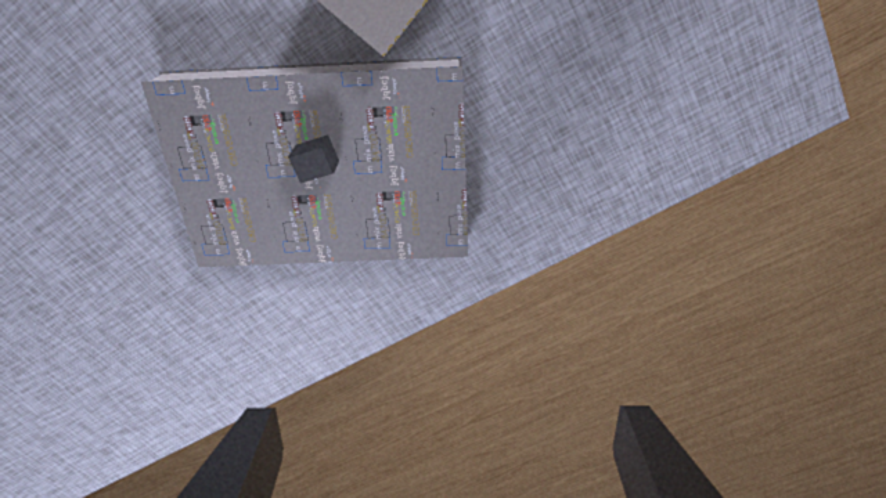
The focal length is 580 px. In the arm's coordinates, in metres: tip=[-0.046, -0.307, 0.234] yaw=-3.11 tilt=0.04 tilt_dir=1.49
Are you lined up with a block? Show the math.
Block: at (313, 159)
Where the gripper would land: (447, 83)
Gap right in the image ~ -0.086 m
Gap up in the image ~ -0.042 m
Image right, in the arm's axes = (cos(yaw), sin(yaw)) = (cos(-3.11), sin(-3.11)) = (-1.000, -0.032)
Image up, in the arm's axes = (-sin(yaw), cos(yaw)) = (0.032, -1.000)
Move = gap right * image right + gap up * image up = -0.086 * (-1.000, -0.032) + (-0.042) * (0.032, -1.000) = (0.085, 0.045) m
Goal = tip + move = (-0.046, -0.307) + (0.085, 0.045) = (0.039, -0.262) m
Distance to move = sqrt(0.085**2 + 0.045**2) = 0.096 m
Lined up (within 0.02 m)? 0.096 >= 0.02, so no
